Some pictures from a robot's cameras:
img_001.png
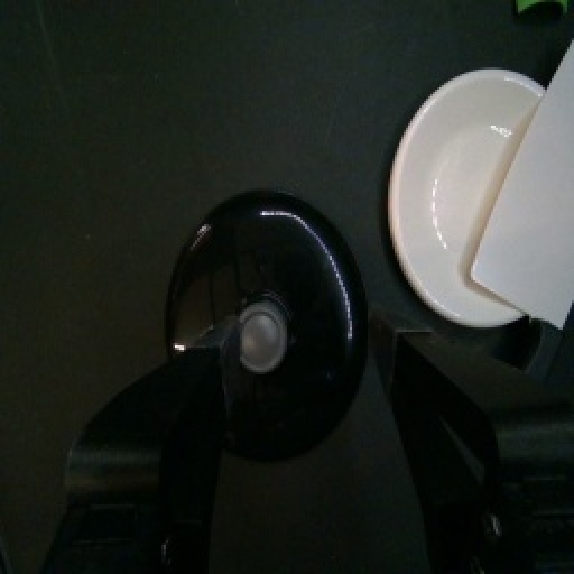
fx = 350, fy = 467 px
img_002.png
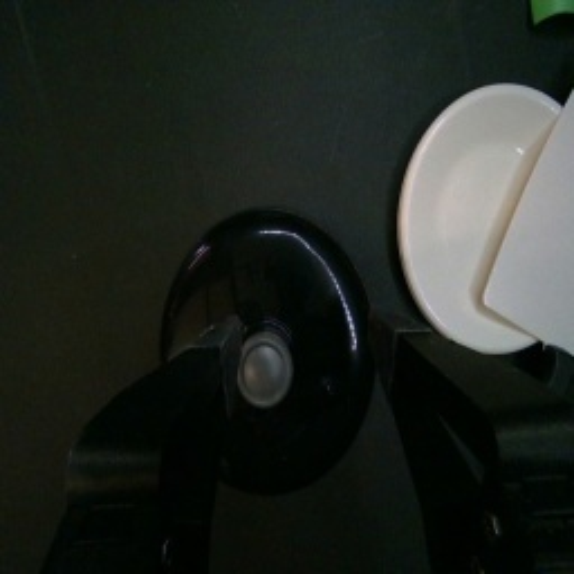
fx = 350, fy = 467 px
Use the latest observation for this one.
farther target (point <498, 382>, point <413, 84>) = point <413, 84>
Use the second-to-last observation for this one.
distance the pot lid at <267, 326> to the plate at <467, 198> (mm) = 121
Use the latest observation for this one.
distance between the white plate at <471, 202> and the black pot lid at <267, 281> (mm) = 111
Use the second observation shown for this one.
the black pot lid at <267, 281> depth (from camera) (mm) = 180
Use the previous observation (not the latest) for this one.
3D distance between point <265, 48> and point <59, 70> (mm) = 126
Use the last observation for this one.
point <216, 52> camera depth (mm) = 189
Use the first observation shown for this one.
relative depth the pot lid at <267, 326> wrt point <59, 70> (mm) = -37
